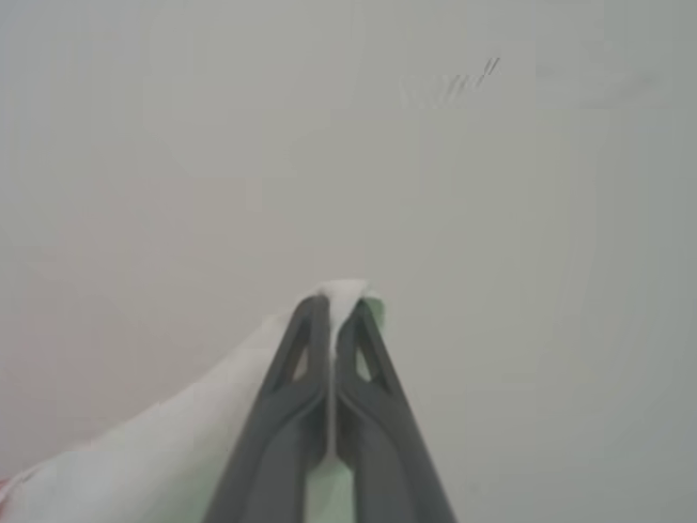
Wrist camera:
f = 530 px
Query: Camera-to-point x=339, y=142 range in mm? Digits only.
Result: 317
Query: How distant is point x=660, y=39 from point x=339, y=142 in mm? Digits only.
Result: 211
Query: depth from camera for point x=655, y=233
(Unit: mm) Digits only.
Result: 333
